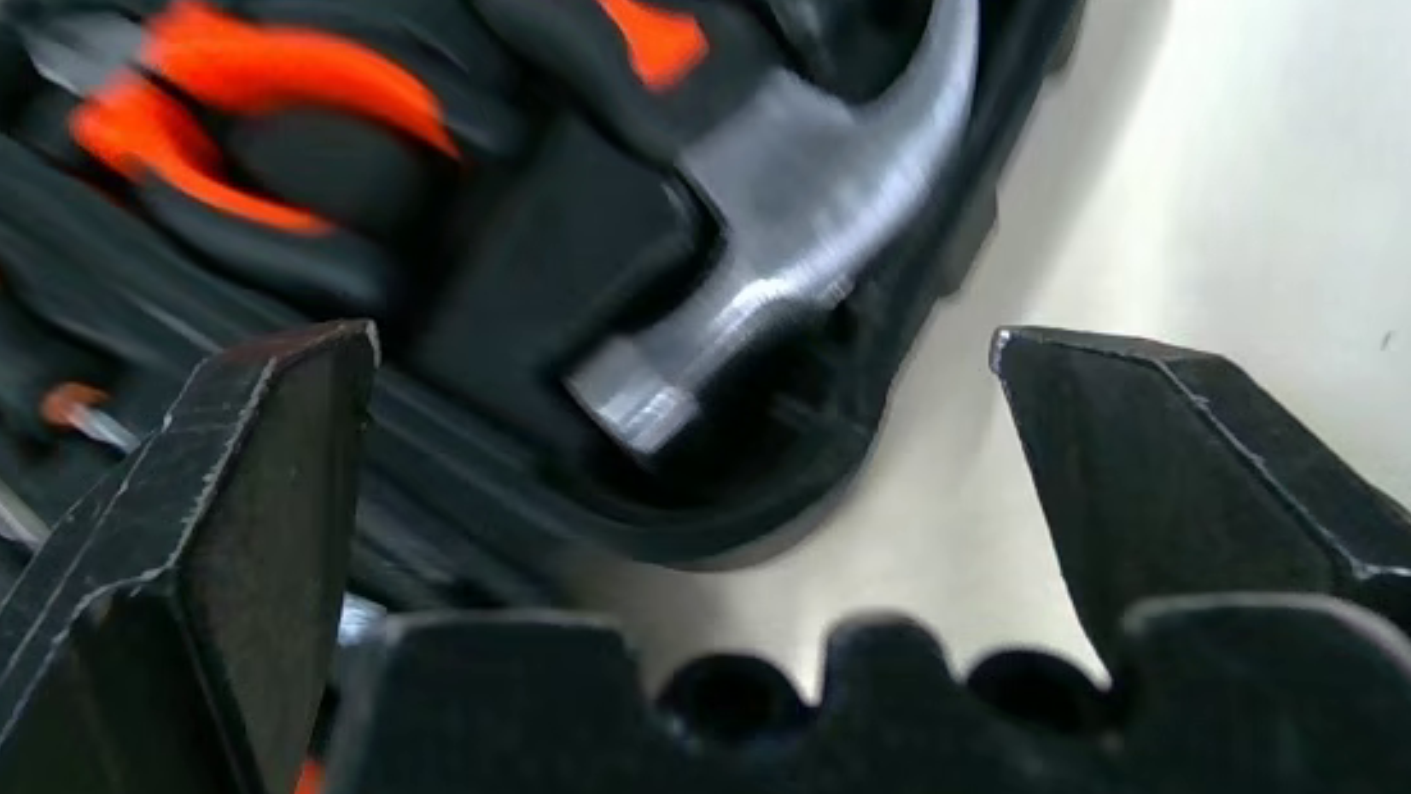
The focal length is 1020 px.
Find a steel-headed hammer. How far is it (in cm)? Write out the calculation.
Position in the image: (800, 244)
Edge pixels: (580, 402), (977, 13)
Size in pixels = √((977 − 580)² + (402 − 13)²) = 556 px
True size ≈ 8.5 cm
Depth = focal length × true size / size in pixels = 1020 × 8.5 / 556 = 15.6 cm
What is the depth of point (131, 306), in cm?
18.3
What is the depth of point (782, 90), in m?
0.163
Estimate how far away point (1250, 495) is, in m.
0.065
